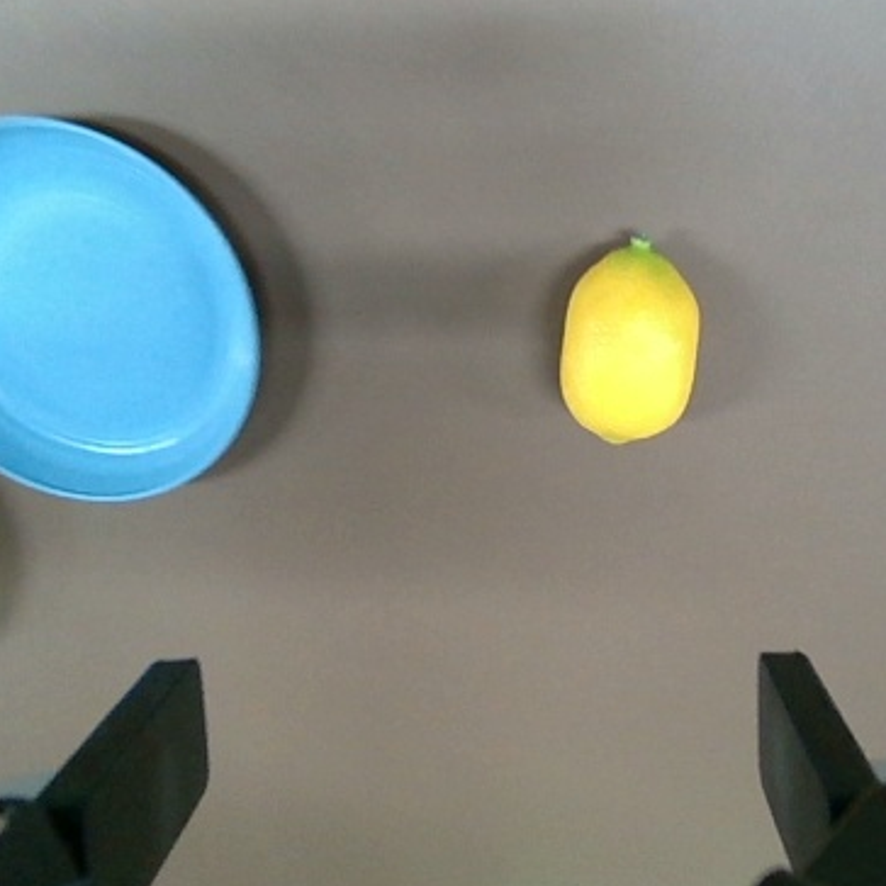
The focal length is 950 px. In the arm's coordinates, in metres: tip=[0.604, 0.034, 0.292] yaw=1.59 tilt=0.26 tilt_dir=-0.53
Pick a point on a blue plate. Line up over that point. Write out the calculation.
Blue plate: at (66, 310)
Spot straight below the gripper: (599, 263)
Error right in the image ~ -0.274 m
Error up in the image ~ -0.040 m
Image right, in the arm's axes = (cos(yaw), sin(yaw)) = (cos(1.59), sin(1.59)) = (-0.019, 1.000)
Image up, in the arm's axes = (-sin(yaw), cos(yaw)) = (-1.000, -0.019)
Move = error right * image right + error up * image up = -0.274 * (-0.019, 1.000) + (-0.040) * (-1.000, -0.019) = (0.045, -0.273) m
Target = tip + move = (0.604, 0.034) + (0.045, -0.273) = (0.649, -0.239) m
Distance to move = sqrt(0.045**2 + (-0.273)**2) = 0.277 m
Already lined up (within 0.02 m)? 0.277 >= 0.02, so no
